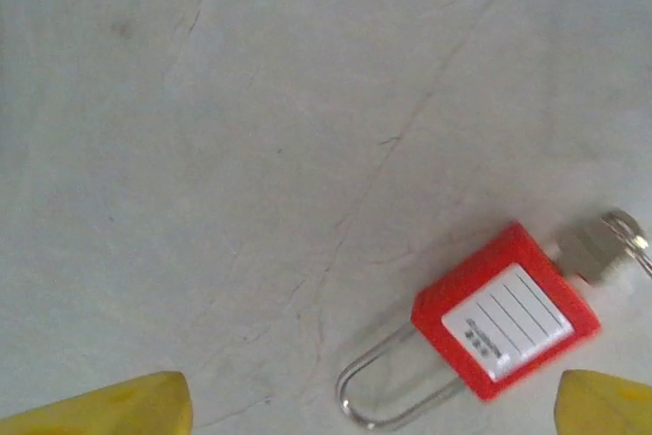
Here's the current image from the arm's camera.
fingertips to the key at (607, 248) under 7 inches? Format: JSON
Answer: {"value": true}
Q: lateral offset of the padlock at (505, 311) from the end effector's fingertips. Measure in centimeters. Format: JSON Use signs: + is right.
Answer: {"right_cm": 4.1}
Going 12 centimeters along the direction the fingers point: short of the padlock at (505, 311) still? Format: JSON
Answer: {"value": false}
